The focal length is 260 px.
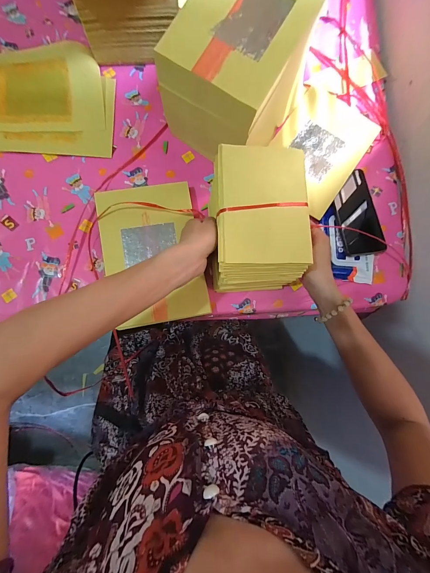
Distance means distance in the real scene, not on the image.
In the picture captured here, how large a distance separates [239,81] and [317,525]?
47.2 centimetres

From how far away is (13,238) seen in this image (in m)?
0.443

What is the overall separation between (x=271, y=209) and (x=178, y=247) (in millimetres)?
129

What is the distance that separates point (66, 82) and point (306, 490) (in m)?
0.685

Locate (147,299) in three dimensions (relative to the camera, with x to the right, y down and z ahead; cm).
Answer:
(-7.4, 1.4, 28.3)

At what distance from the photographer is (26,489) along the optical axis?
60.8 centimetres

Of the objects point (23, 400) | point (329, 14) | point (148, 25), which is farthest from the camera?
point (23, 400)

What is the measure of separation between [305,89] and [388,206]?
0.283 metres

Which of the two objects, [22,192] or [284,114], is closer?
[22,192]

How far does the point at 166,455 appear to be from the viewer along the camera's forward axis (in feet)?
0.740

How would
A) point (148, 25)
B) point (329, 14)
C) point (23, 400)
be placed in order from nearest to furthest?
point (148, 25)
point (329, 14)
point (23, 400)

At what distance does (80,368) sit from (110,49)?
1.131 m

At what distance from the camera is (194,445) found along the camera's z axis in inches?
9.54

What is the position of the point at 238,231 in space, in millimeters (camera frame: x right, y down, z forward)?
(30, -69, 326)

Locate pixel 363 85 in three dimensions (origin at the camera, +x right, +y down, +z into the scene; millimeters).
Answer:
(301, -409, 526)

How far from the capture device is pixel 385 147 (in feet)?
1.670

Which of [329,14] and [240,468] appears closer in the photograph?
[240,468]

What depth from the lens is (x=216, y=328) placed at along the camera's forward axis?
1.949 ft

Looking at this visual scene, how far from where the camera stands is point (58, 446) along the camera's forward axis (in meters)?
1.109

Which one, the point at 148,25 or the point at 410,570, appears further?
the point at 148,25

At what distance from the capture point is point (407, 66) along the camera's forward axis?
0.492 meters

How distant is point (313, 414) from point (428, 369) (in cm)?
65.6

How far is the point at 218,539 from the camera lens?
0.545 feet
